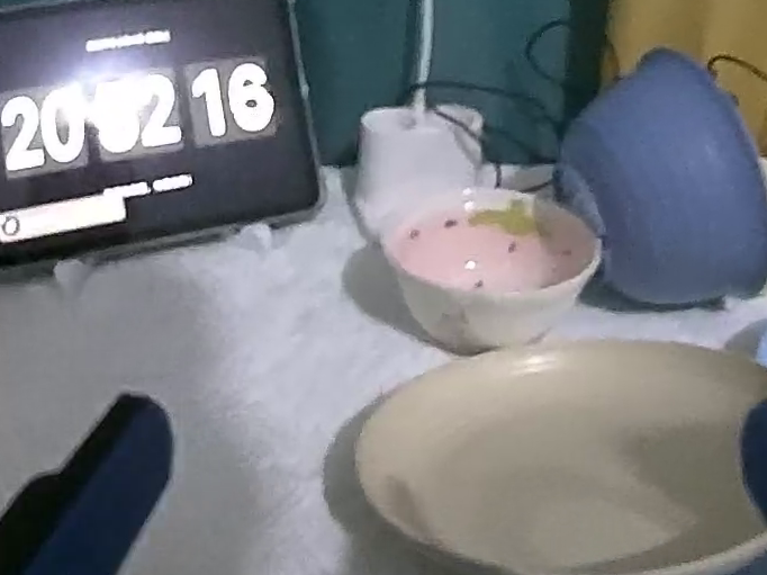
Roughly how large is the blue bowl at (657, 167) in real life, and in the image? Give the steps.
Physical size ≈ 13.8 cm
Edges: (612, 87), (727, 295)
Size in the image = sqrt((727 - 612)^2 + (295 - 87)^2) = 238 px
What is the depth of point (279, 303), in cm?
40.5
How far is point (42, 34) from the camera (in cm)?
40.1
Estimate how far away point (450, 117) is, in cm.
49.0
